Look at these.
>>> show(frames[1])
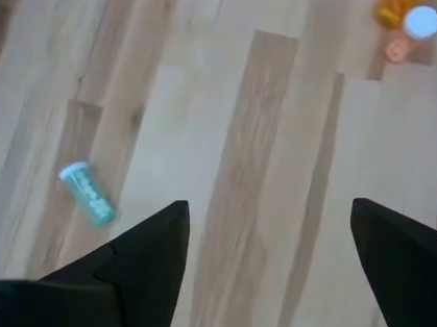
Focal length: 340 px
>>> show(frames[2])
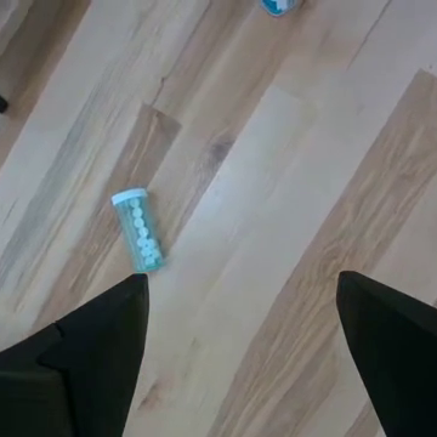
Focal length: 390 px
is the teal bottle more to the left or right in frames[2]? left
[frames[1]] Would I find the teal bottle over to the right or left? left
